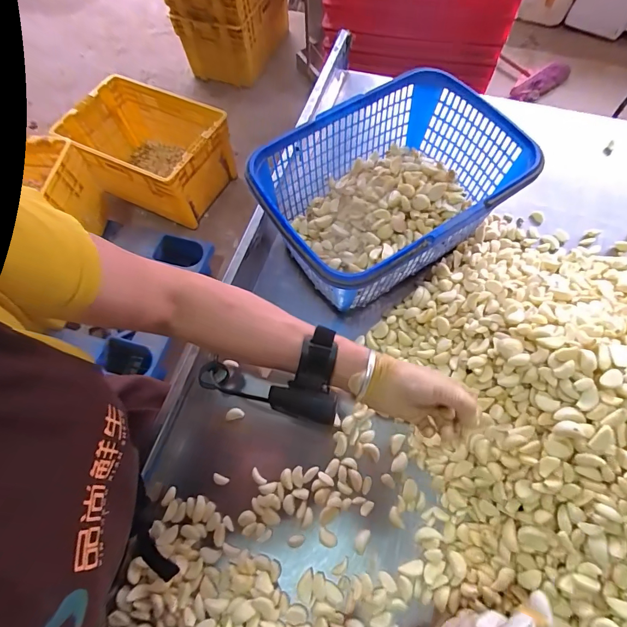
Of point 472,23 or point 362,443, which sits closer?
point 362,443

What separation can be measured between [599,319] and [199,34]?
88.47 inches

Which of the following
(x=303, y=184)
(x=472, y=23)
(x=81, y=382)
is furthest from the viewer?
(x=472, y=23)

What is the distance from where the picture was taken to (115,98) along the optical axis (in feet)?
5.60

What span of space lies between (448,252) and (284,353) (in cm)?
34.1

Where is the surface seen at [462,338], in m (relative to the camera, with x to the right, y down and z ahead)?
(0.197, 0.033, 0.500)

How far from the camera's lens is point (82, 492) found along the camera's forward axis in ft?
0.82

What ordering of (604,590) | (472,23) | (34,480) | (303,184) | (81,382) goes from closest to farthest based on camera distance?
(34,480), (81,382), (604,590), (303,184), (472,23)

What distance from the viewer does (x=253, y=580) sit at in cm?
42.4

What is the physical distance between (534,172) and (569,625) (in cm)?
48.7

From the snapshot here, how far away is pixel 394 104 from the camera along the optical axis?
55.8cm

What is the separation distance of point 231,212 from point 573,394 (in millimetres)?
1536

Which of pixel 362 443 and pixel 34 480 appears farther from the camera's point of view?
pixel 362 443

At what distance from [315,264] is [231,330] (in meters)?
0.12

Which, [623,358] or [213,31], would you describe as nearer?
[623,358]

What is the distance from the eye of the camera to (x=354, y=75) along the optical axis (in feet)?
2.55

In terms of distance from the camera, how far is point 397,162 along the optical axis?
0.60 meters

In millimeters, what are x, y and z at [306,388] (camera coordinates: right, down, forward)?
(-8, 77, 389)

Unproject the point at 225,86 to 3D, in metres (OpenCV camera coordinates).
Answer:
(-0.489, -1.265, 2.107)

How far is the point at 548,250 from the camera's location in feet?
1.94

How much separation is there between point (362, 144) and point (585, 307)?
384 mm

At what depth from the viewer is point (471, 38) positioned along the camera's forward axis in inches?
49.54

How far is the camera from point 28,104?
85.80 inches
